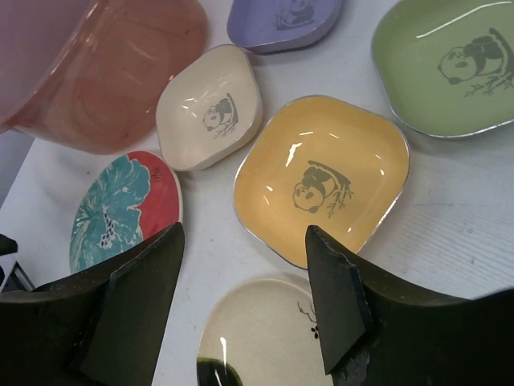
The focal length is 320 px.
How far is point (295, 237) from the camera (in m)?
0.299
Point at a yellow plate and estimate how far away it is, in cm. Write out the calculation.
Pixel: (327, 164)
Edges: (274, 250), (365, 111)
Span in the image = sqrt((365 - 274)**2 + (250 - 111)**2) = 166 px
Actual span ~ 14.3 cm
Distance = focal length * actual span / span in the image = 320 * 14.3 / 166 = 27.6 cm
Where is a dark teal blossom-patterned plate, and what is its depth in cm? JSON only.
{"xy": [132, 201], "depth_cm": 42.7}
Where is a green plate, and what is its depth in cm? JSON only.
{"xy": [443, 56], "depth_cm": 27.6}
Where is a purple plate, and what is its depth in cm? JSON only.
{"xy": [263, 26], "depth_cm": 39.4}
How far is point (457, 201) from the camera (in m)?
0.245
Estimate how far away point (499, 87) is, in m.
0.248
